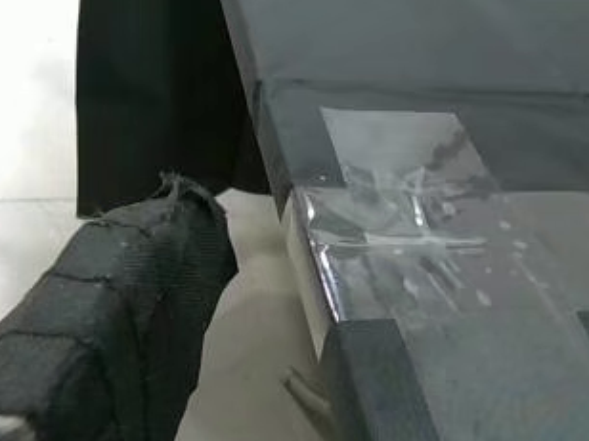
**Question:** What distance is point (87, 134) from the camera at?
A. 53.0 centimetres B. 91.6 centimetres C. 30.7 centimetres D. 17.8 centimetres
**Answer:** B

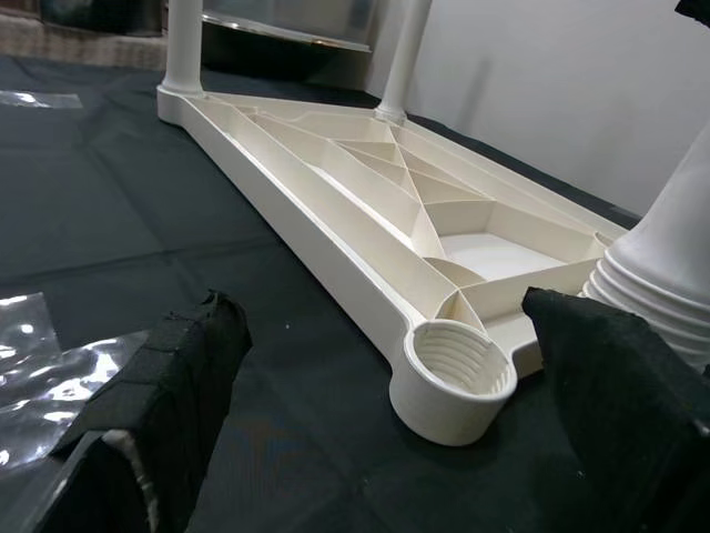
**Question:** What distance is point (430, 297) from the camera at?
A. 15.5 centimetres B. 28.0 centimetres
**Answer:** B

